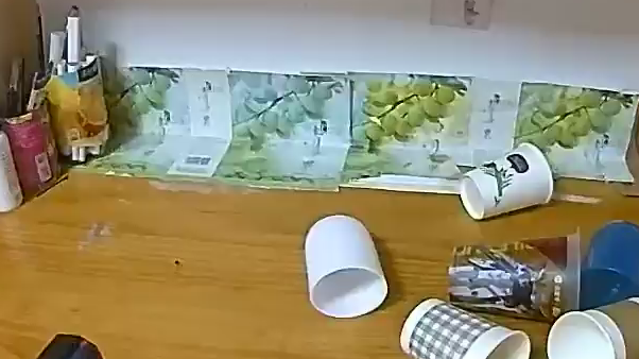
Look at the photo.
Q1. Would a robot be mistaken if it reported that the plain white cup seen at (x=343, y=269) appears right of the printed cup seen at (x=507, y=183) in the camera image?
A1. yes

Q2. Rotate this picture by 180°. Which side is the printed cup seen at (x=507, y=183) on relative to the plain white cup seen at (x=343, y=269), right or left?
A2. left

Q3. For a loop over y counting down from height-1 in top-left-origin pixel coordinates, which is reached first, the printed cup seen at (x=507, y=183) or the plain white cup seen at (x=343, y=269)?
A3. the plain white cup

